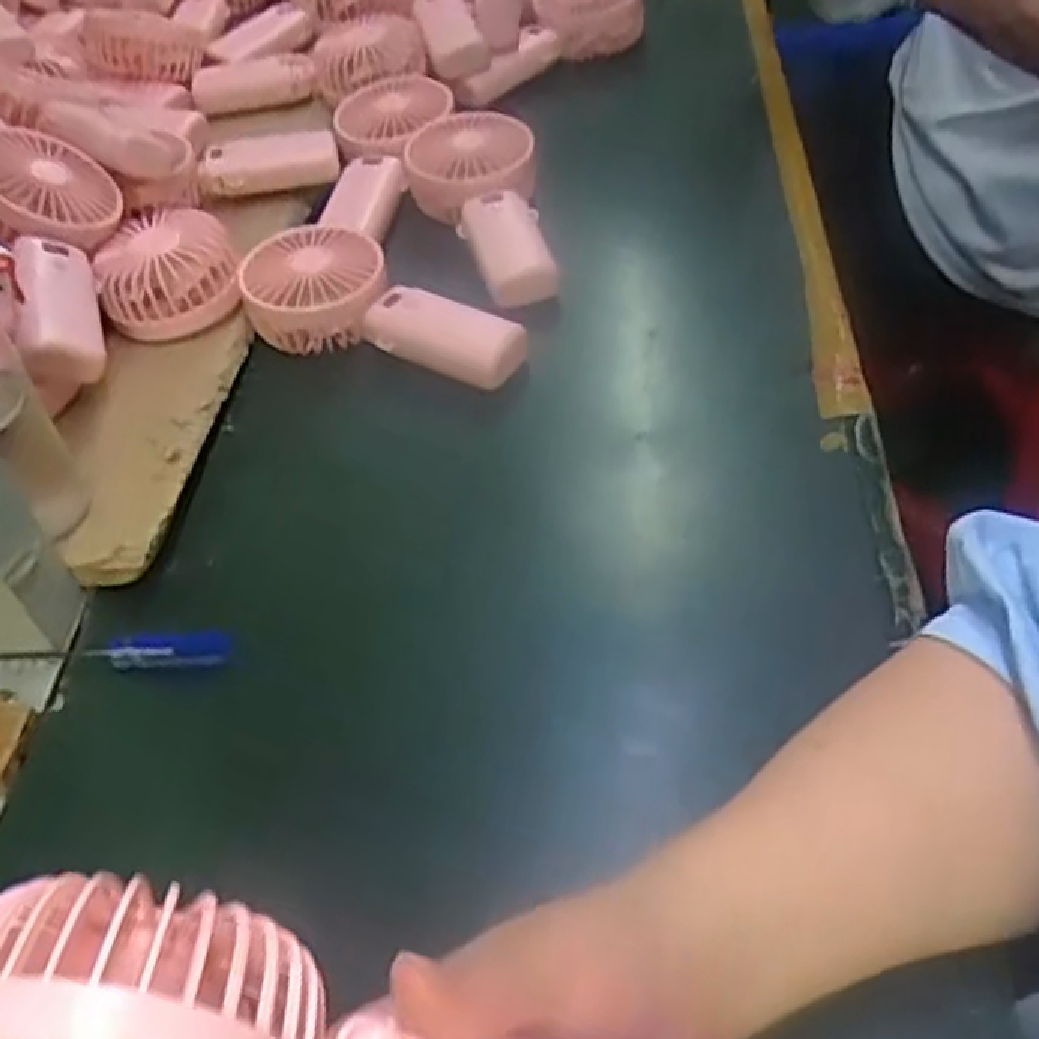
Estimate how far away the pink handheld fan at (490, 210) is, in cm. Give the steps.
Endpoints: (464, 111), (503, 308)
Physical span ≈ 13.3 cm
Apparent span = √((503 − 464)² + (308 − 111)²) = 201 px
Focal length ≈ 1060 px
Depth = focal length × physical span / apparent span = 1060 × 13.3 / 201 = 70.1 cm
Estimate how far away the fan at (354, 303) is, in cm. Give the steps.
Endpoints: (237, 277), (524, 329)
Physical span ≈ 17.5 cm
Apparent span = √((524 − 237)² + (329 − 277)²) = 292 px
Depth = focal length × physical span / apparent span = 1060 × 17.5 / 292 = 63.5 cm
